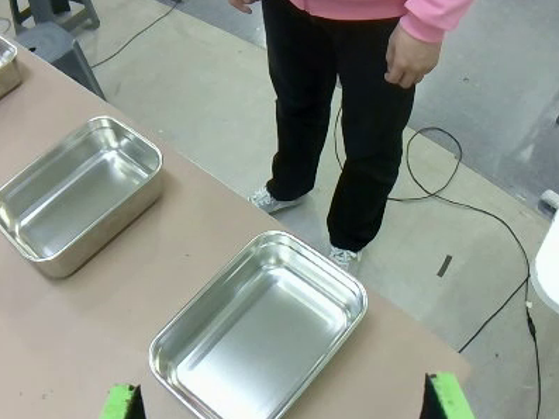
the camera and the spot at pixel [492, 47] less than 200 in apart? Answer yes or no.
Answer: Yes.
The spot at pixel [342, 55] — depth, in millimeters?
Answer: 959 mm or so.
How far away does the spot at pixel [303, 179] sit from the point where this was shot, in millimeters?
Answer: I'd estimate 1540 mm.
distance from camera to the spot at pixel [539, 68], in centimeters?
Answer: 217.2 cm, roughly.
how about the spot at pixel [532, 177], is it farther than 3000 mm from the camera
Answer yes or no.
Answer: No.
